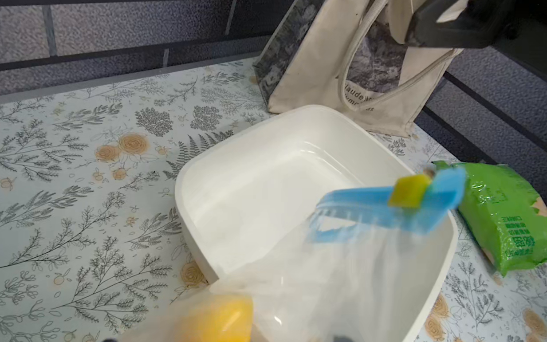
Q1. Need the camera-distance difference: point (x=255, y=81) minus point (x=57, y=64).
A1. Just about 22.4 cm.

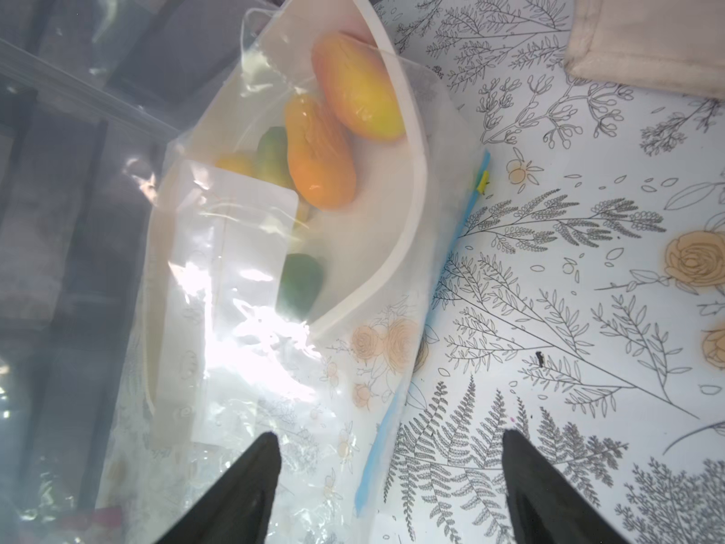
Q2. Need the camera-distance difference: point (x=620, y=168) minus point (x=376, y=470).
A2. Just about -6.5 cm.

